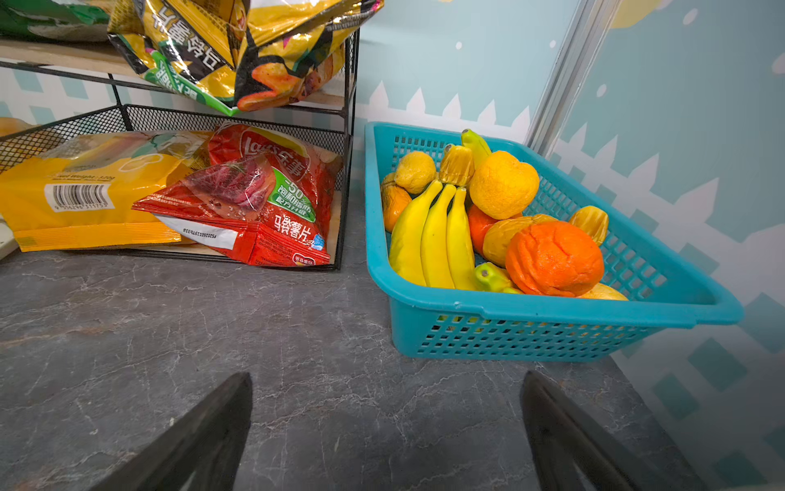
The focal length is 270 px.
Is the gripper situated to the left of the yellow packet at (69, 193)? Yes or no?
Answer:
No.
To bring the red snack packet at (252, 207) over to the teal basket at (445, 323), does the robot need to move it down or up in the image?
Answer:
Down.
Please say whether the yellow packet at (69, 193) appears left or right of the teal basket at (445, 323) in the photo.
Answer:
Left.
